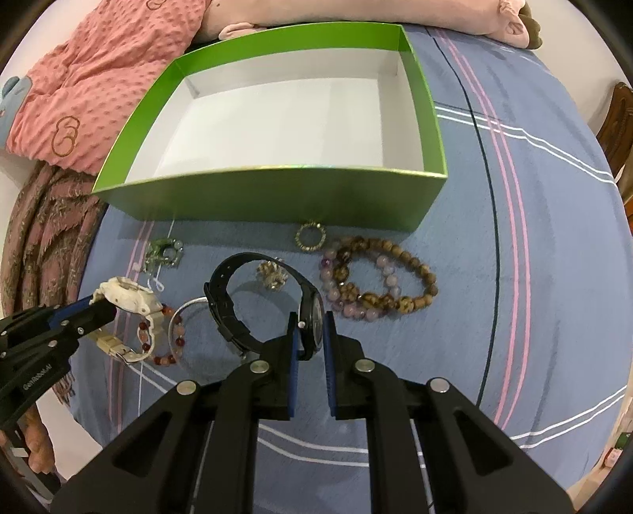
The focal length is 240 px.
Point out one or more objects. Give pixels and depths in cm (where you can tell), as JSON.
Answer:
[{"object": "black wristwatch", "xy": [257, 305], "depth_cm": 17.5}, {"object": "brown wooden-bead bracelet", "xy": [396, 277]}]

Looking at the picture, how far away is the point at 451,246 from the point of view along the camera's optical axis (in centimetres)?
16.4

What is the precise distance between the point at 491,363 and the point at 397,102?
0.832ft

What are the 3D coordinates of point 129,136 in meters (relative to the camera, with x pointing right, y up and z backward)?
(-0.193, 0.128, -0.178)

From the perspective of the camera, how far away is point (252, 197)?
0.152 meters

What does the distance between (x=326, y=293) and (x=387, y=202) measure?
0.074m

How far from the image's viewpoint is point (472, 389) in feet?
0.432

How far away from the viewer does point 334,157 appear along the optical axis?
196 millimetres

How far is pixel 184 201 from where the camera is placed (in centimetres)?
16.3

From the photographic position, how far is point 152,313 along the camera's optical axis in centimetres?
13.8

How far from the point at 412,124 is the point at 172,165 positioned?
248 millimetres

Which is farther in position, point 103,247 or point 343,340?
point 103,247

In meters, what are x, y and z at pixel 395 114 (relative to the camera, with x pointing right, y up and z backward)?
(0.081, 0.141, -0.198)

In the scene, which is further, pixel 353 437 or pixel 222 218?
pixel 222 218

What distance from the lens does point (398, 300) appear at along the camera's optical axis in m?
0.148

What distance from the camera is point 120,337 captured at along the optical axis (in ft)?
0.616

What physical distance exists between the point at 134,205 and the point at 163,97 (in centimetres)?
15.2

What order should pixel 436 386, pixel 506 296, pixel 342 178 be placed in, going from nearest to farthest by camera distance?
pixel 436 386 < pixel 342 178 < pixel 506 296
